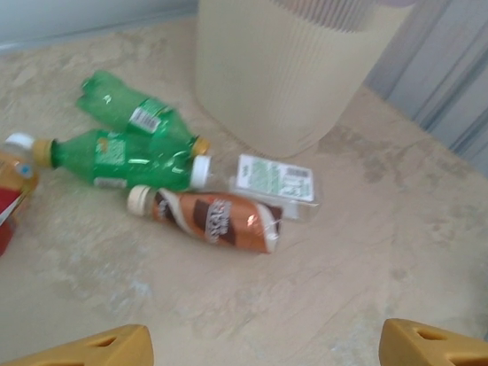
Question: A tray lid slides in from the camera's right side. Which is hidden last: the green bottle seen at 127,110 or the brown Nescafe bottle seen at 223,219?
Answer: the green bottle

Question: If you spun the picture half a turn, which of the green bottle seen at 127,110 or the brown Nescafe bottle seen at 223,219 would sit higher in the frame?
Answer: the brown Nescafe bottle

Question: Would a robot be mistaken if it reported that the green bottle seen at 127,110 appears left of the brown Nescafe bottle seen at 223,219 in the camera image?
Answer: no

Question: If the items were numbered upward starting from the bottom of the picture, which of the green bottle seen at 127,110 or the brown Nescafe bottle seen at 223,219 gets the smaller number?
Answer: the brown Nescafe bottle

